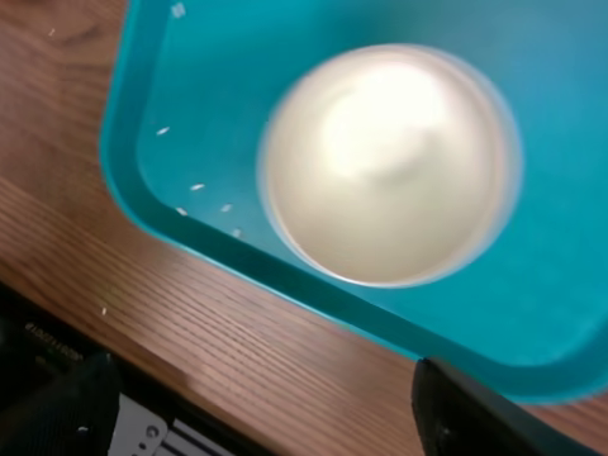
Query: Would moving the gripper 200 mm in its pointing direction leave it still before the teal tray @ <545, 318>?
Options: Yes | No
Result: No
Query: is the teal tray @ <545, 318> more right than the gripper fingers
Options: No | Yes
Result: Yes
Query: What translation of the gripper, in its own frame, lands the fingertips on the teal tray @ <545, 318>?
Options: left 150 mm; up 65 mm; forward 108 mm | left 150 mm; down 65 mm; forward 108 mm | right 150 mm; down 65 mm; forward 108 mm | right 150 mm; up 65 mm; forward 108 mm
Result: right 150 mm; down 65 mm; forward 108 mm
